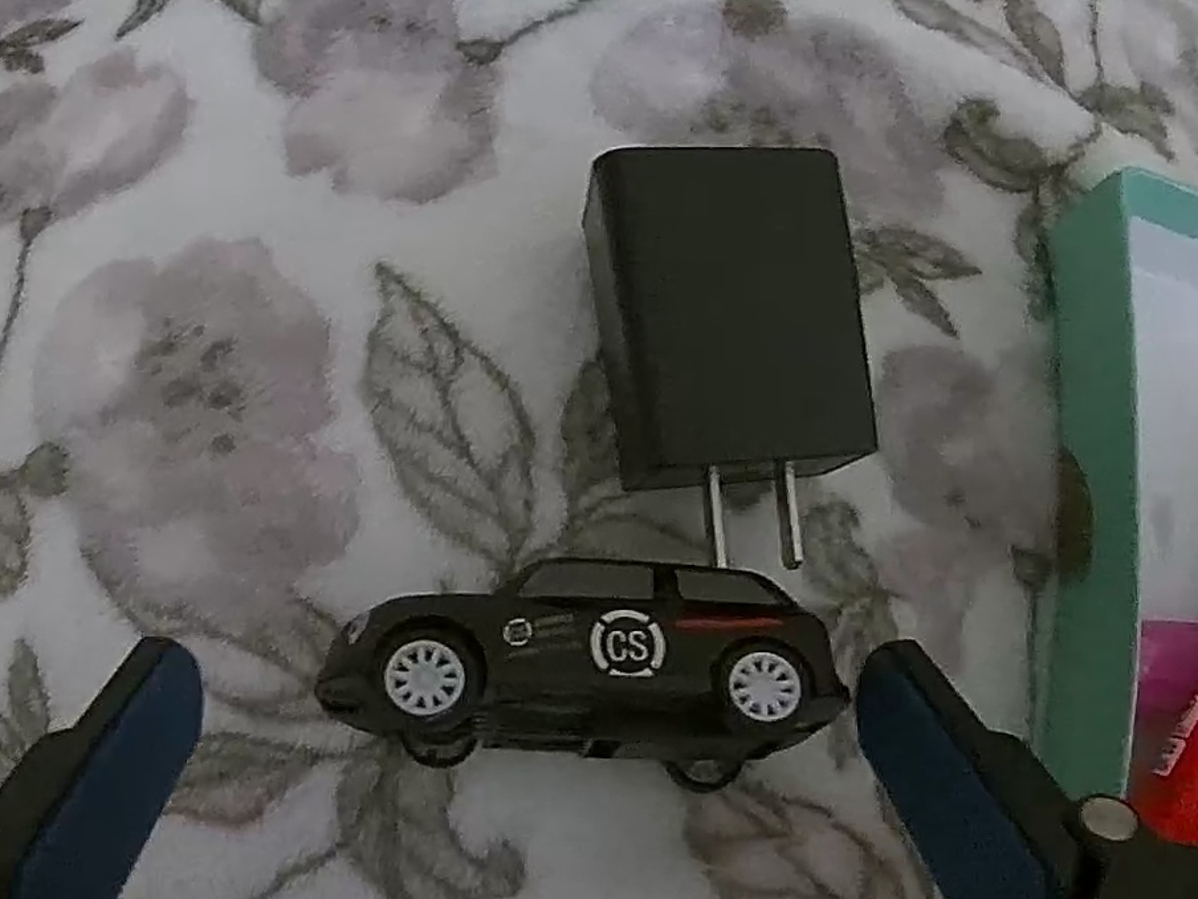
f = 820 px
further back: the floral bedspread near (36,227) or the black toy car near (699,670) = the floral bedspread
